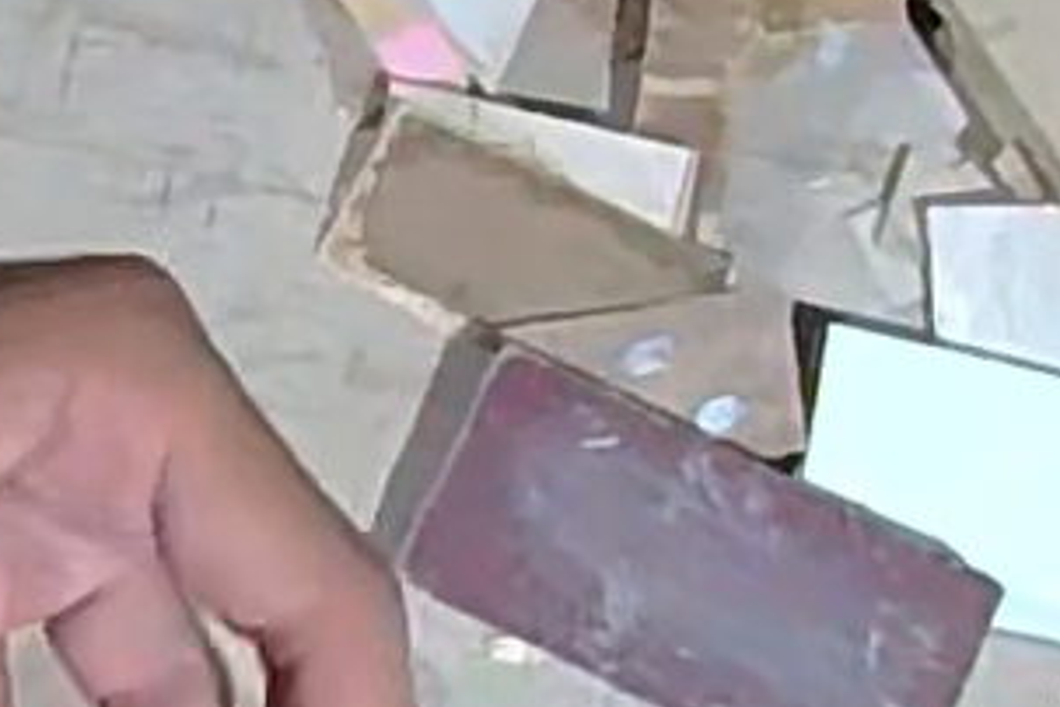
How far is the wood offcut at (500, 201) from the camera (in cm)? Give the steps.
Opposite edges: (379, 95), (715, 294)
Actual span ≈ 14.7 cm
Span in the image = √((715 - 379)² + (294 - 95)²) = 391 px
Focal length ≈ 2030 px
Distance from the camera = focal length × actual span / span in the image = 2030 × 14.7 / 391 = 76.3 cm
